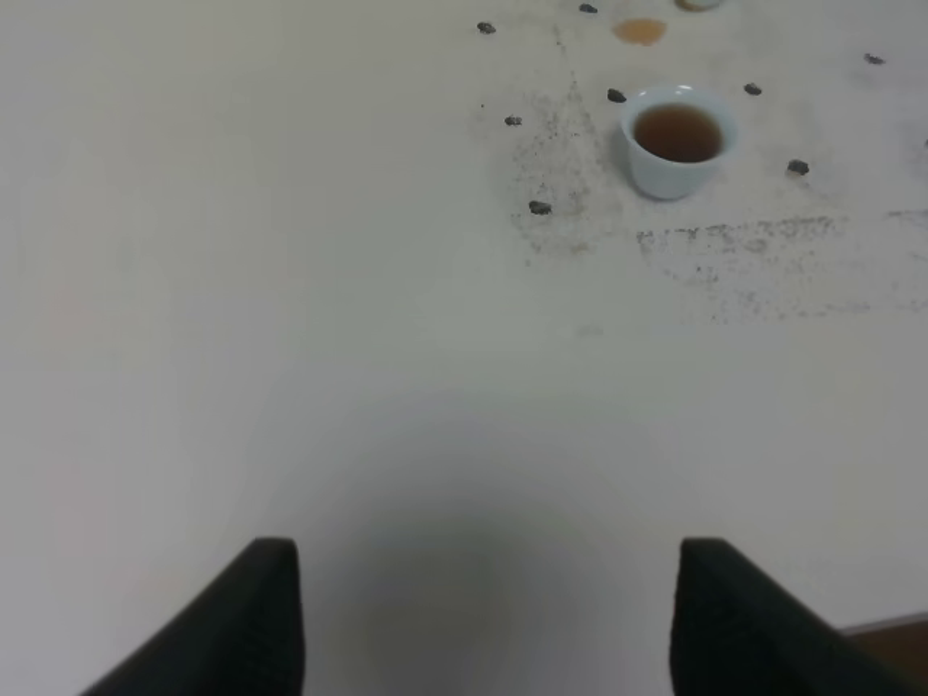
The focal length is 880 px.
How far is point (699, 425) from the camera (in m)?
0.377
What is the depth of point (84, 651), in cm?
31.5
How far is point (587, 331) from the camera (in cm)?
40.3
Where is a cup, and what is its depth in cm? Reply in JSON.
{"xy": [664, 180], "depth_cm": 42.9}
